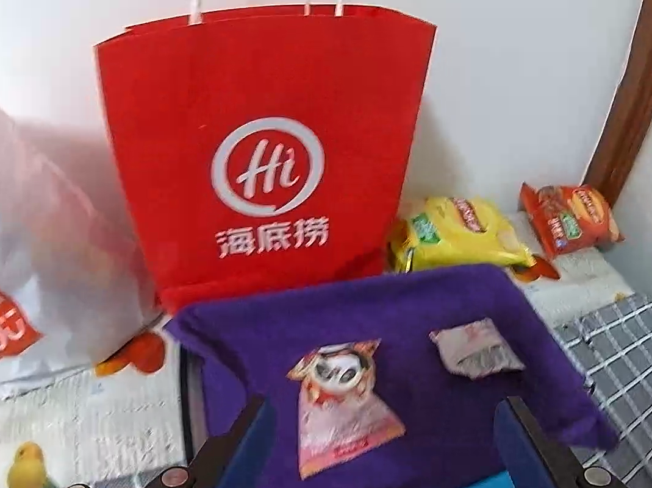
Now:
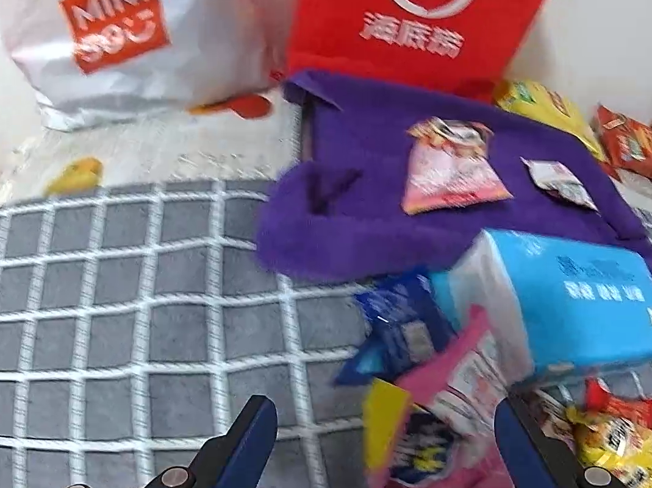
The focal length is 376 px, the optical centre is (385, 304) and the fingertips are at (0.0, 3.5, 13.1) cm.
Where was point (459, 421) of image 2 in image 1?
out of view
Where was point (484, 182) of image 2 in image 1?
[372, 425]
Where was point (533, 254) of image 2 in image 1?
out of view
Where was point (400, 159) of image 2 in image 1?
[292, 398]
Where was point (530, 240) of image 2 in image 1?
out of view
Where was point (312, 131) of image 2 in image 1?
[202, 391]
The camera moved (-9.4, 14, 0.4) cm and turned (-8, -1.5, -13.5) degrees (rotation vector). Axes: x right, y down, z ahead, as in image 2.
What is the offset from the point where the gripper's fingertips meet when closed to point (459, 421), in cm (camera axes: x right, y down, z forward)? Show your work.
In image 1: out of view, so can't triangulate
Depth by eye ≈ 12.7 cm
Right of the camera ≈ 2.6 cm
Down from the camera ≈ 4.1 cm
Offset = (right, down, depth) - fingertips = (2.6, 4.1, 12.7) - (0.0, 3.5, 13.1) = (2.6, 0.6, -0.4) cm
Between the fingers? maybe
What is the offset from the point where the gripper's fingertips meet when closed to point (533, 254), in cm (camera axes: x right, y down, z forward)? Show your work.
In image 1: out of view, so can't triangulate
Depth by eye ≈ 20.0 cm
Right of the camera ≈ 8.4 cm
Down from the camera ≈ -2.8 cm
Offset = (right, down, depth) - fingertips = (8.4, -2.8, 20.0) - (0.0, 3.5, 13.1) = (8.4, -6.3, 6.9) cm
Between the fingers? no
